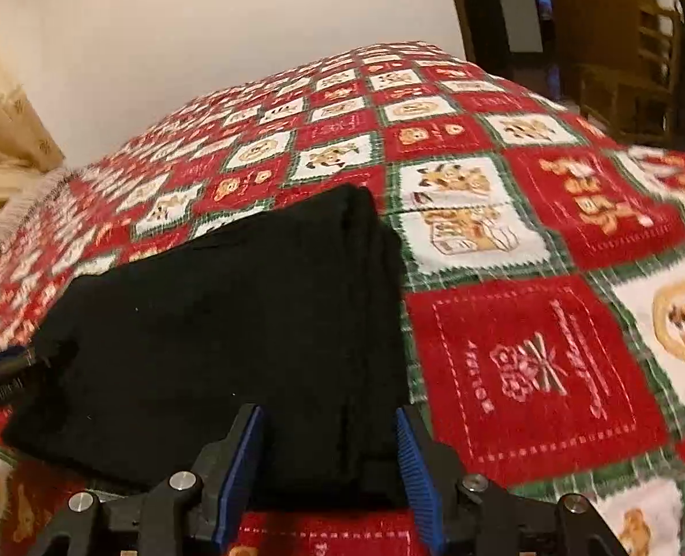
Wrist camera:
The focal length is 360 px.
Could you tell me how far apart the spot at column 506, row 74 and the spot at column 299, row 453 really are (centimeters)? Close to 378.9 cm.
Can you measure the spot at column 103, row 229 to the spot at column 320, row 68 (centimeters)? Somewhere around 64.6 cm.
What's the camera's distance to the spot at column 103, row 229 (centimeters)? Roughly 40.0 cm from the viewpoint.
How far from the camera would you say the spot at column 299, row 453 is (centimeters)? Somewhere near 10.4 cm.
